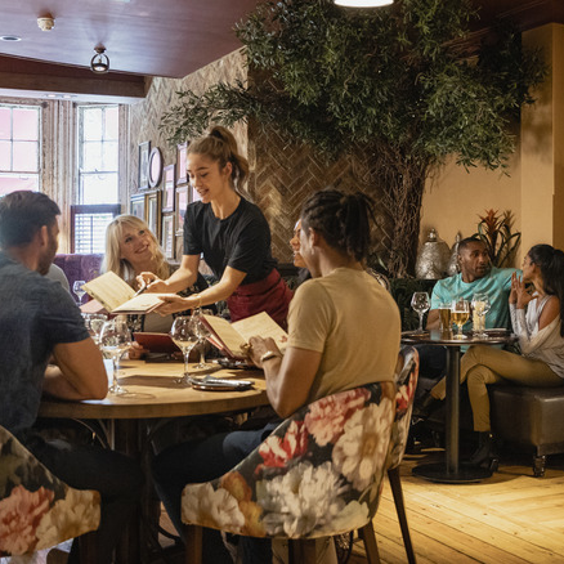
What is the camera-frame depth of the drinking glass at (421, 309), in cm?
501.6
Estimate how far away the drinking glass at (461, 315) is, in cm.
455.9
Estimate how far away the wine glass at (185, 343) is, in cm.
291.0
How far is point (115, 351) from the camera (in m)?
2.748
